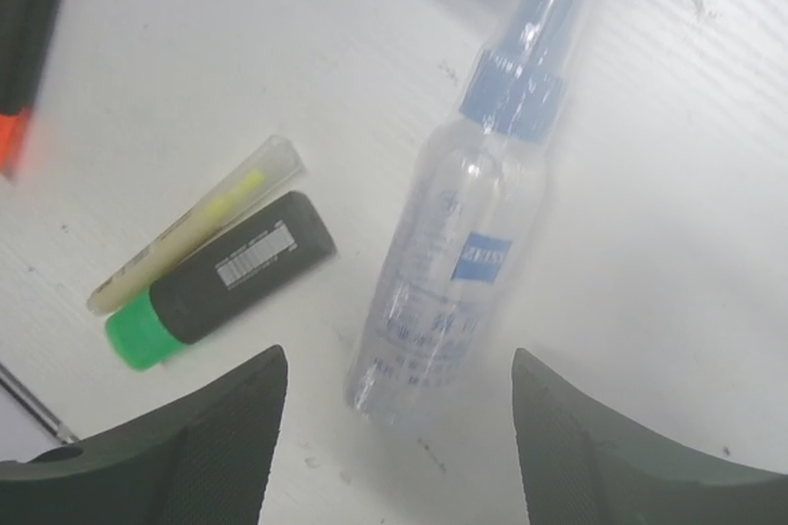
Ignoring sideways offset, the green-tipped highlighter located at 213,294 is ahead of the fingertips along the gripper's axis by 4 centimetres.
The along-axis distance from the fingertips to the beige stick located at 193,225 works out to 6 centimetres.
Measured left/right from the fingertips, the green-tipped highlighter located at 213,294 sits 7 centimetres left.
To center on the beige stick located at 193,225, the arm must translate left.
